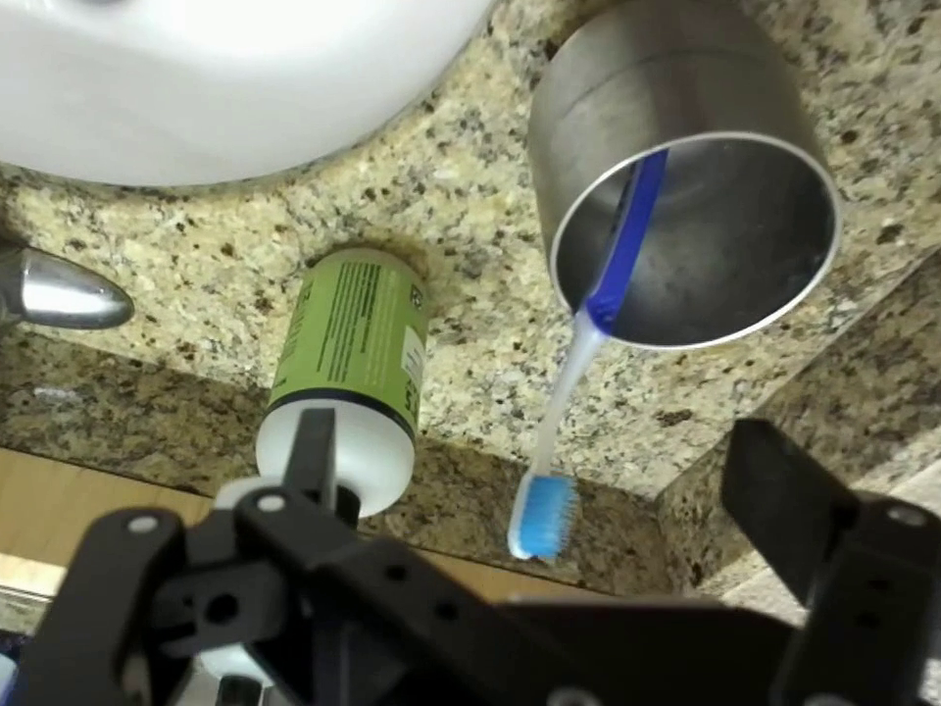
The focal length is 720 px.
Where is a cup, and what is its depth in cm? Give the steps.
Location: (655, 93)
Opposite edges: (537, 198), (817, 143)
Apparent size = √((817 − 537)² + (198 − 143)²) = 285 px
Actual size ≈ 7.7 cm
Distance from the camera = focal length × actual size / apparent size = 720 × 7.7 / 285 = 19.5 cm
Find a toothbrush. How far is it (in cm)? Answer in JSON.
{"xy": [584, 337], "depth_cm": 22.1}
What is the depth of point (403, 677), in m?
0.082
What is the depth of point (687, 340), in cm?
23.6
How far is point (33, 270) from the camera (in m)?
0.377
